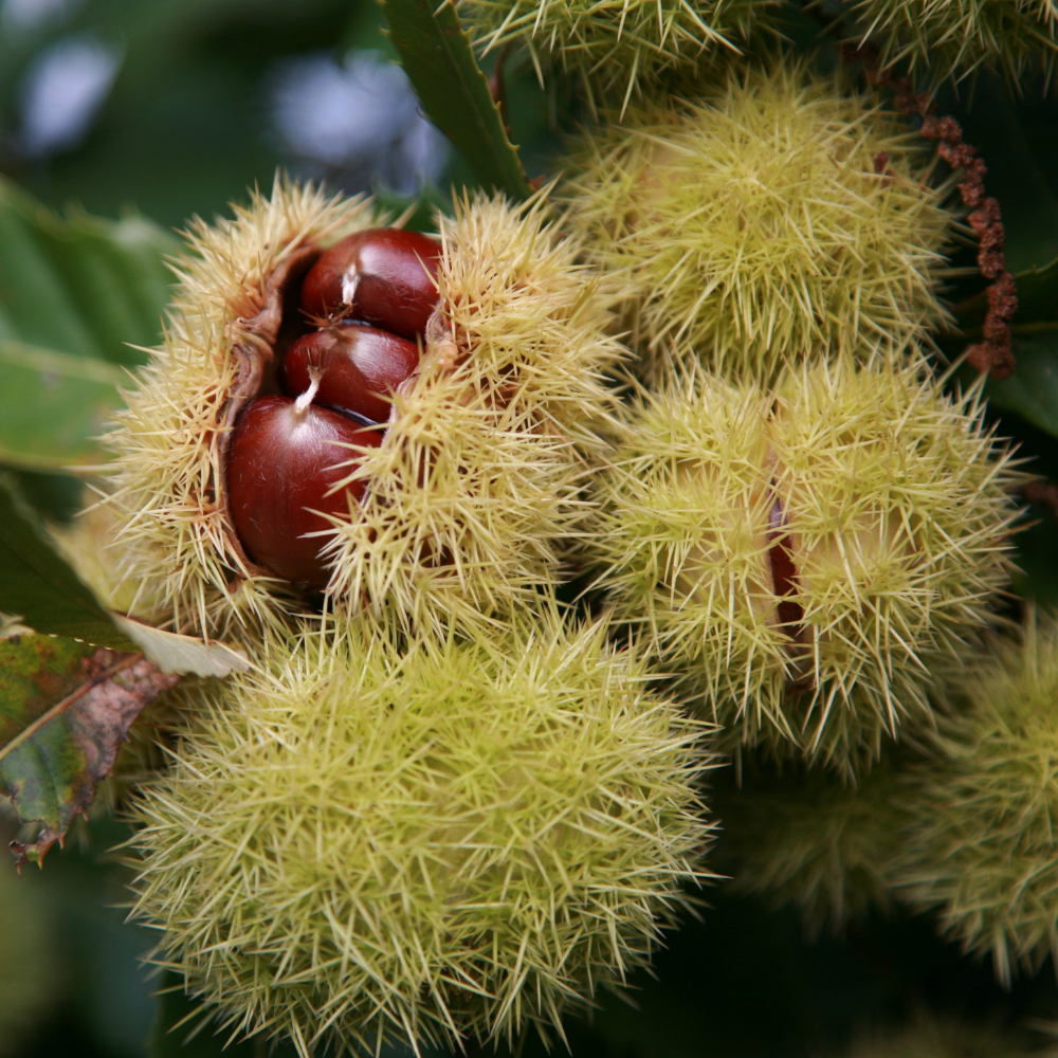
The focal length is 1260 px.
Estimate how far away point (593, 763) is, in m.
0.170
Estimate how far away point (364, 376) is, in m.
0.178
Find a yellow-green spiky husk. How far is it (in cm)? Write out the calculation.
Pixel: (431, 457)
Opposite edges: (117, 508), (617, 347)
Apparent size = sqrt((617 - 117)^2 + (508 - 347)^2) = 525 px
Real size: about 7.5 cm
Depth = focal length * real size / apparent size = 1260 * 7.5 / 525 = 18.0 cm
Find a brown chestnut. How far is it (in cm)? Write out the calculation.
Pixel: (290, 482)
Opposite edges: (279, 576), (307, 394)
Apparent size = sqrt((307 - 279)^2 + (576 - 394)^2) = 184 px
Real size: about 2.6 cm
Depth = focal length * real size / apparent size = 1260 * 2.6 / 184 = 17.8 cm
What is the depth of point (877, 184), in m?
0.193
